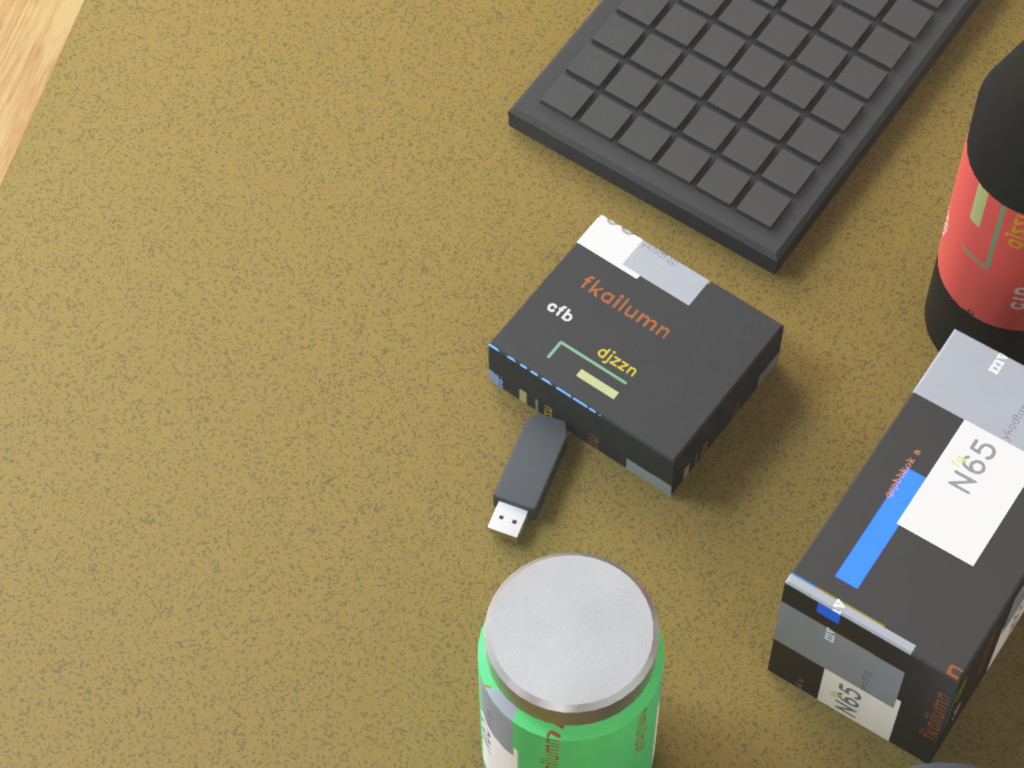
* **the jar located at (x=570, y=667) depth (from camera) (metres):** 0.833
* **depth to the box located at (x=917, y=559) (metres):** 0.886
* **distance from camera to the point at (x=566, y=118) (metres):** 1.056
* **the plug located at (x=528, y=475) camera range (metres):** 0.978
